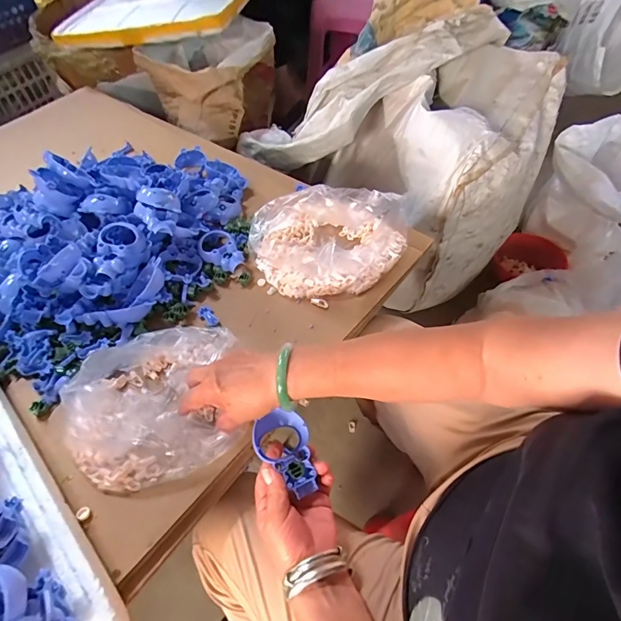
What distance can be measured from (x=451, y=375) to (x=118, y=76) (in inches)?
48.50

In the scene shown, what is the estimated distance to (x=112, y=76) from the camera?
1.115 m

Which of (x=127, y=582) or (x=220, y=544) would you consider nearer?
(x=127, y=582)

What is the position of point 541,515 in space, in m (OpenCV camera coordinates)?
(0.131, 0.116, 0.226)

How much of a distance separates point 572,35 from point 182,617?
6.166ft

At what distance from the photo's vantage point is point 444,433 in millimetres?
473

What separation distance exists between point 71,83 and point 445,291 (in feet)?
3.793

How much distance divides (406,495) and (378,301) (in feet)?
1.677

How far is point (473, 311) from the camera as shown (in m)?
0.991

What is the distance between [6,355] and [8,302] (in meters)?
0.081

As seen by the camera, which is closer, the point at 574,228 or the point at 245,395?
the point at 245,395

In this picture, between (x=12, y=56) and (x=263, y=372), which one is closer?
(x=263, y=372)

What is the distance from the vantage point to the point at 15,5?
1.218 meters

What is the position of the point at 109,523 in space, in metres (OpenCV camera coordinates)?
(-0.207, 0.220, 0.412)

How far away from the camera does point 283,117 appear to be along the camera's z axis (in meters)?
1.530

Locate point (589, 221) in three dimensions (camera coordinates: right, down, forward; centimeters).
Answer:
(70.7, -22.6, 101.2)

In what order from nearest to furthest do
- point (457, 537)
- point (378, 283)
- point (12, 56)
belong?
1. point (457, 537)
2. point (378, 283)
3. point (12, 56)

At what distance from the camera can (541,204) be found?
3.512ft

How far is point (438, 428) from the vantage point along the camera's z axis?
1.569 feet

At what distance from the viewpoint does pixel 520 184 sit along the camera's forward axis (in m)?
0.791

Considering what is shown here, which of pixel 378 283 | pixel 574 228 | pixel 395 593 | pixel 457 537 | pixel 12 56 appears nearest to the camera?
pixel 457 537

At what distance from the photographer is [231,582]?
0.435 meters

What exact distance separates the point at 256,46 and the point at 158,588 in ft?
3.823
